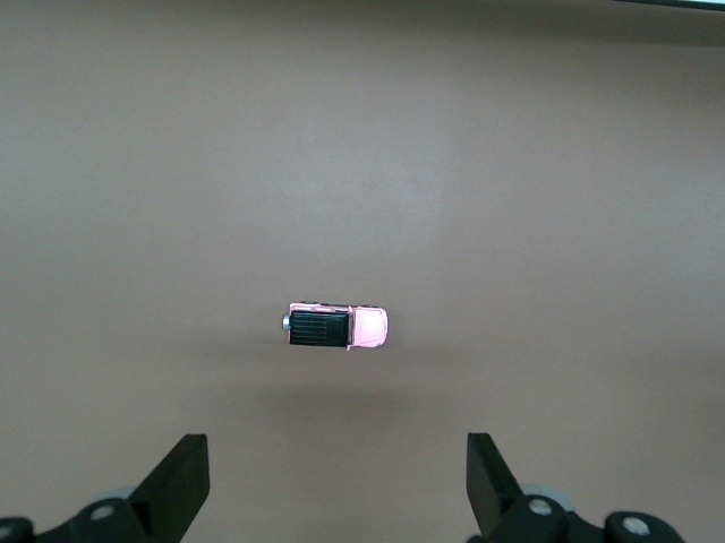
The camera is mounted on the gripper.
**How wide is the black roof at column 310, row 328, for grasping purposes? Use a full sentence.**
To grasp the black roof at column 310, row 328, the gripper must open about 0.041 meters.

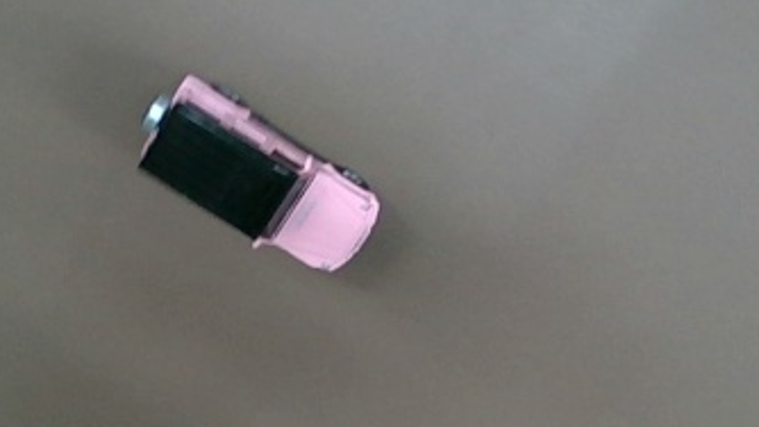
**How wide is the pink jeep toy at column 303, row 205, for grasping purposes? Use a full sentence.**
To grasp the pink jeep toy at column 303, row 205, the gripper must open about 0.056 meters.

